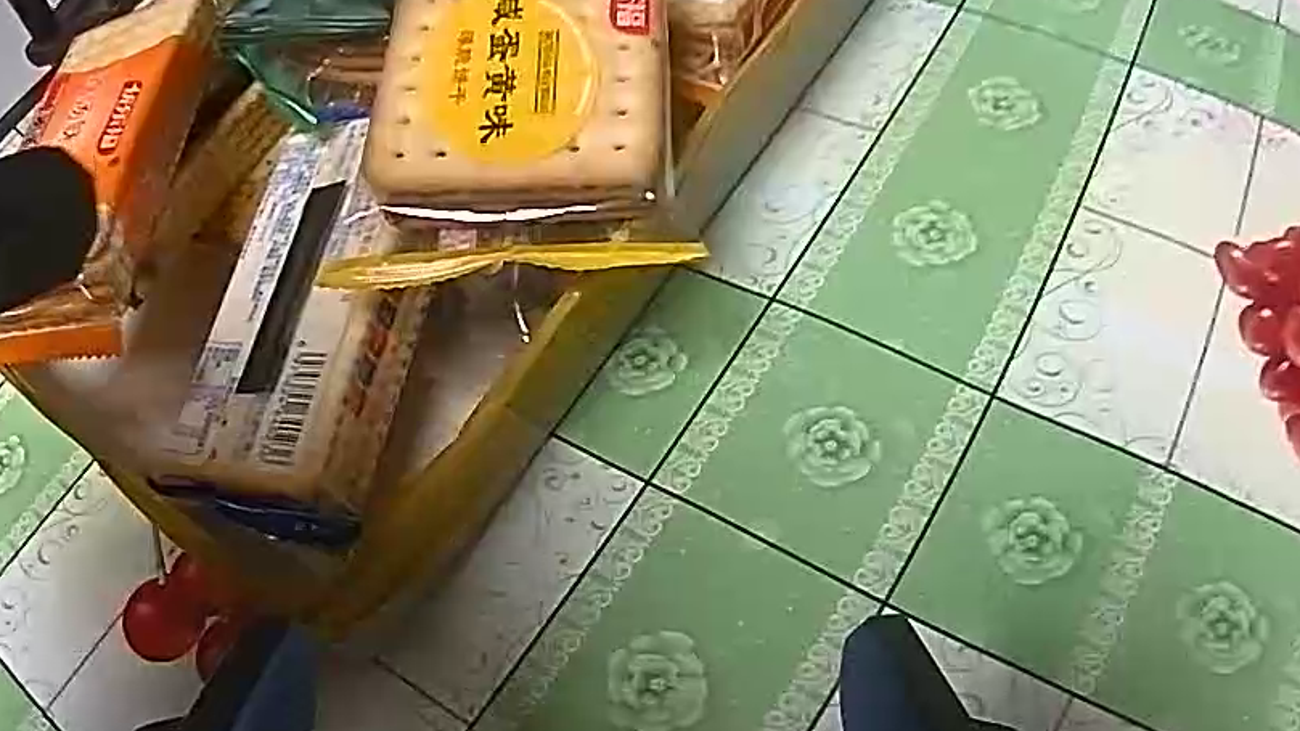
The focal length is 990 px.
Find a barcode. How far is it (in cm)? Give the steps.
Position in the image: (307, 370)
Edges: (274, 464), (311, 353)
Size in pixels = √((311 - 274)² + (464 - 353)²) = 117 px
Real size ≈ 2.6 cm
Depth = focal length × real size / size in pixels = 990 × 2.6 / 117 = 22.0 cm
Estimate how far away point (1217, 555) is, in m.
0.179
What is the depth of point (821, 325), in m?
0.230
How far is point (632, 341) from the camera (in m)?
0.239
